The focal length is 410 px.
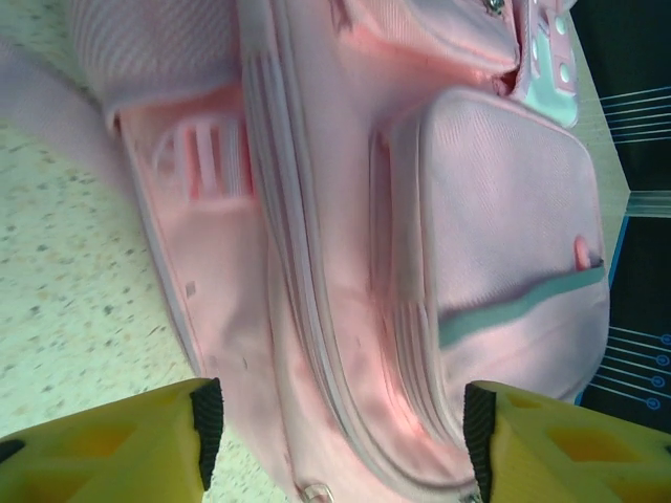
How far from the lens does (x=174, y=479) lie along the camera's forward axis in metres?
0.070

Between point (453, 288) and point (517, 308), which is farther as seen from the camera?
point (517, 308)

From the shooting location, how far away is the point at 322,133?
12.9 cm

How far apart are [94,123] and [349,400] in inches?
6.26

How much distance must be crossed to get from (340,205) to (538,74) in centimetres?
18.0

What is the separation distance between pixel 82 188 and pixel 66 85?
0.043m

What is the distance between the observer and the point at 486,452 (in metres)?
0.080

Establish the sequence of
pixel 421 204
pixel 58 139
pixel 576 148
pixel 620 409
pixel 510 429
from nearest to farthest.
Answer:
1. pixel 510 429
2. pixel 421 204
3. pixel 58 139
4. pixel 576 148
5. pixel 620 409

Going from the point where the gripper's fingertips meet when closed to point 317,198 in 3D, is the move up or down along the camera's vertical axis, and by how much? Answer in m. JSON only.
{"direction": "up", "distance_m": 0.051}

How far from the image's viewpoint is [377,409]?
5.90 inches

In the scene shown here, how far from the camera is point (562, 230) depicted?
0.742ft

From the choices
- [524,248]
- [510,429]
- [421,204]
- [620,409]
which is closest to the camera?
[510,429]

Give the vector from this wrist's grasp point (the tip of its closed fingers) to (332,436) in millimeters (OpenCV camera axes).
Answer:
(-2, 35, 59)

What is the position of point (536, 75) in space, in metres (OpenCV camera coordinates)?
(0.117, -0.102, 0.235)

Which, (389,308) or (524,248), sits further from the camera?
(524,248)

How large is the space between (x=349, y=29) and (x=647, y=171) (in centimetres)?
81.0

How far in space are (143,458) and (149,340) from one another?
158 mm

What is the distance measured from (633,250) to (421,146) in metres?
0.832

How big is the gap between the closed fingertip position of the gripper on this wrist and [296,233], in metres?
0.054

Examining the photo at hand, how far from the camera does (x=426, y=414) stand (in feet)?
0.498

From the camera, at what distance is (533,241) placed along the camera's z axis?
0.663ft

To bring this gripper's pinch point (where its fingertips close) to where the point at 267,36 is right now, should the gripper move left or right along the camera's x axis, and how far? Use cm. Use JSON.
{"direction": "left", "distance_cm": 2.1}

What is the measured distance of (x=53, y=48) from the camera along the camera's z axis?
0.165 meters

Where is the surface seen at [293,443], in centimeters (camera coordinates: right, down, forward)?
(-1.6, 7.4, 15.5)

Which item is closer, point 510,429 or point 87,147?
point 510,429

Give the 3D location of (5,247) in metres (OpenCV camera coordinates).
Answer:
(-0.132, -0.001, 0.162)

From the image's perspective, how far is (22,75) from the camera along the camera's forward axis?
16.0cm
